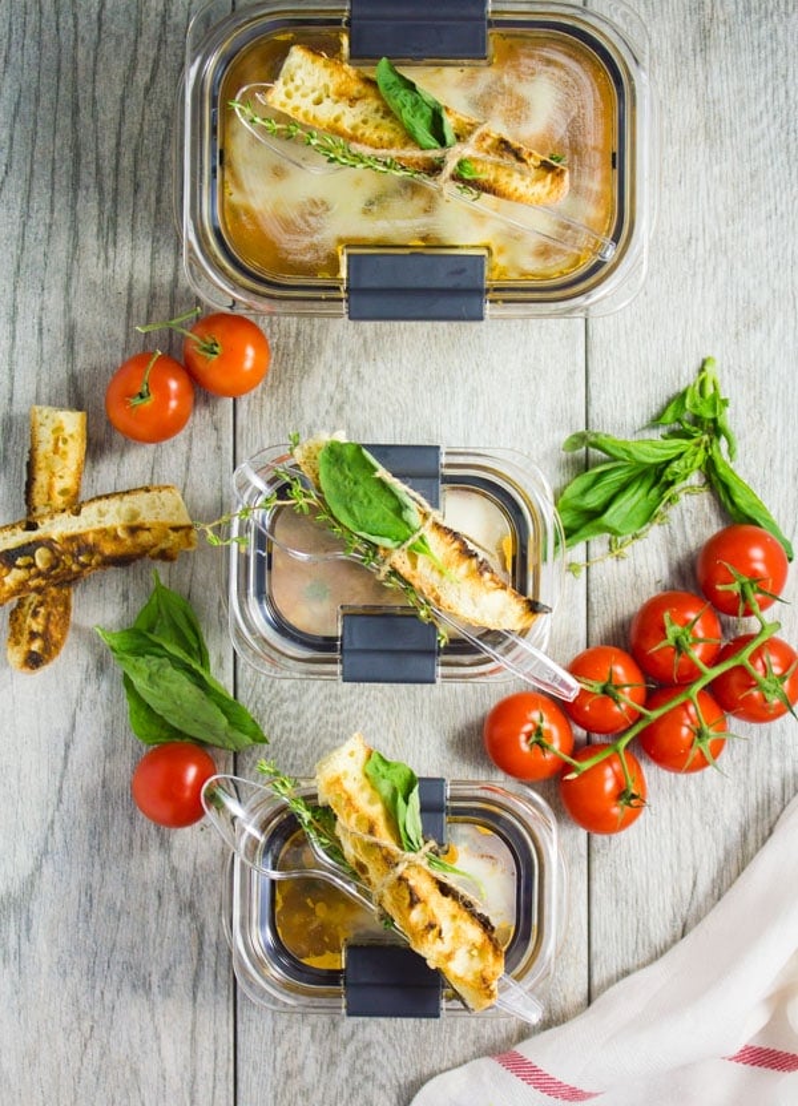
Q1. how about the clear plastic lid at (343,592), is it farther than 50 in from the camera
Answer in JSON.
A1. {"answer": false}

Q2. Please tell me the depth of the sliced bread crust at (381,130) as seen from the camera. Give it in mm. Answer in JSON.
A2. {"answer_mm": 828}

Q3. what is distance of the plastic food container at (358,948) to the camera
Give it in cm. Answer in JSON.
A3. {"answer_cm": 85.8}

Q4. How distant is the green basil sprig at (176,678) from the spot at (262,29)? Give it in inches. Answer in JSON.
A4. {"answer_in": 12.3}

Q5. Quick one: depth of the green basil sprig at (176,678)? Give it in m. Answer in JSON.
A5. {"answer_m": 0.860}

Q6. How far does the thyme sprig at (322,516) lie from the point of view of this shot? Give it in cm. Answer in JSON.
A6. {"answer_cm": 83.5}

